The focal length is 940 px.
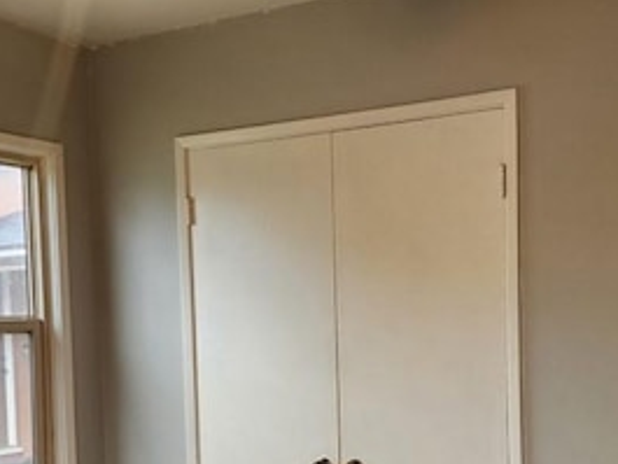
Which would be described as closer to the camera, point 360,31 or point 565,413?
point 565,413

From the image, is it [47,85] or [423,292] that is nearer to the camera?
[423,292]

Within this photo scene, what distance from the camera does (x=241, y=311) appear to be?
3.36 m

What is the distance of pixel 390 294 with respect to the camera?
304 centimetres

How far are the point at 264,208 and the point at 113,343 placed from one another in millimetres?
837

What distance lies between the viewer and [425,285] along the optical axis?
2970 mm

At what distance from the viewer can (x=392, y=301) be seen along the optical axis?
119 inches

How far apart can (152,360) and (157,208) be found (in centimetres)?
56

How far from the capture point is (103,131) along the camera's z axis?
371 centimetres

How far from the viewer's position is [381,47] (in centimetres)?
311

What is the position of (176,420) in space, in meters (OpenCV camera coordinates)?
(-0.49, 0.70, 3.46)

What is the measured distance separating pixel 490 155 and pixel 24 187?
173 centimetres

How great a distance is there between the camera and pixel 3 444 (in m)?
3.39

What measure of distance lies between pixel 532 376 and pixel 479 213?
52 centimetres

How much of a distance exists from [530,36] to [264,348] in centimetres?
135

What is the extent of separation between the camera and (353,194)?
314cm

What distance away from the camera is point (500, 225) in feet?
9.32

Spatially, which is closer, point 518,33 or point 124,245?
point 518,33

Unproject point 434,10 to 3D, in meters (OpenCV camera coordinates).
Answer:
(0.39, -0.68, 3.02)

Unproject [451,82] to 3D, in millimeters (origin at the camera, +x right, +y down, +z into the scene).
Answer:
(441, -452, 2971)
